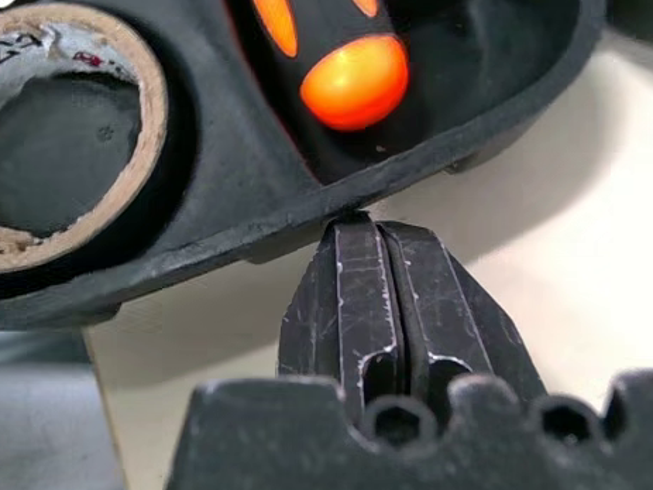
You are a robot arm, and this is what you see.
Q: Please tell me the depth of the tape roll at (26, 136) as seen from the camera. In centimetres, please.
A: 12.6 centimetres
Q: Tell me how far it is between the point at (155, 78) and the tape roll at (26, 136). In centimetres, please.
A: 3.2 centimetres
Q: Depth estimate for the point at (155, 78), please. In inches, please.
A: 4.9 inches
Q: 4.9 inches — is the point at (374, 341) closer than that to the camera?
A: yes
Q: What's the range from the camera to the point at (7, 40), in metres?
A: 0.119 metres
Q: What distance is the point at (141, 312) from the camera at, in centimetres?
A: 12.0 centimetres
